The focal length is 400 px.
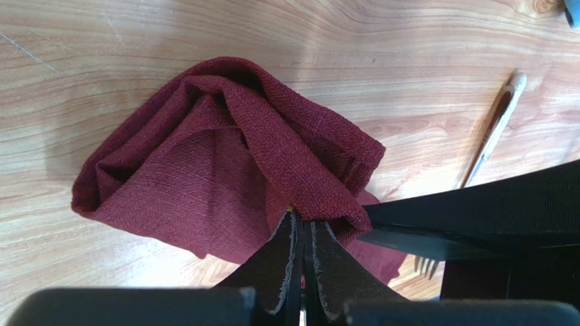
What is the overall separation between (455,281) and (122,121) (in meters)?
0.155

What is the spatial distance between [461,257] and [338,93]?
4.27 inches

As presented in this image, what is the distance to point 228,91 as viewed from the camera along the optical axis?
0.148 meters

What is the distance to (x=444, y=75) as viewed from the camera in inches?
10.68

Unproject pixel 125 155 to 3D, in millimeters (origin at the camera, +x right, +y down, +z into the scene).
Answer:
(-63, -3, 158)

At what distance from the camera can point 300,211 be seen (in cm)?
13.2

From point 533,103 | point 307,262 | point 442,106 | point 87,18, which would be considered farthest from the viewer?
point 533,103

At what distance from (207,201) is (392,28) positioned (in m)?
0.138

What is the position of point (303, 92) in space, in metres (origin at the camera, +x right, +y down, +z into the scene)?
(0.008, -0.037, 0.211)

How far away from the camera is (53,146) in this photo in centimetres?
15.8

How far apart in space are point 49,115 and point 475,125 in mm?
305

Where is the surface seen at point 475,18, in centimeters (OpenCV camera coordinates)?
(12.1, -9.4, 25.7)

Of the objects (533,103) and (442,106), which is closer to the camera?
(442,106)

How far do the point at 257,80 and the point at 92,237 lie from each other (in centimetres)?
10.9

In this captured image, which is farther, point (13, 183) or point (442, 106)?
point (442, 106)

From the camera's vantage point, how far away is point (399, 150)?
0.951 feet

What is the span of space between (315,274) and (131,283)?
0.166 m

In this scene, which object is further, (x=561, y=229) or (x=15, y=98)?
(x=15, y=98)

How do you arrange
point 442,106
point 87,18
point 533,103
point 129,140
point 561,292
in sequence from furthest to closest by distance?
point 533,103 > point 442,106 > point 129,140 > point 87,18 > point 561,292

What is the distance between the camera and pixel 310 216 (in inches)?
5.06

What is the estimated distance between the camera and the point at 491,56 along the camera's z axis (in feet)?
0.952

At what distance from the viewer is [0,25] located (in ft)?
0.425

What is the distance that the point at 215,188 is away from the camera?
178 mm
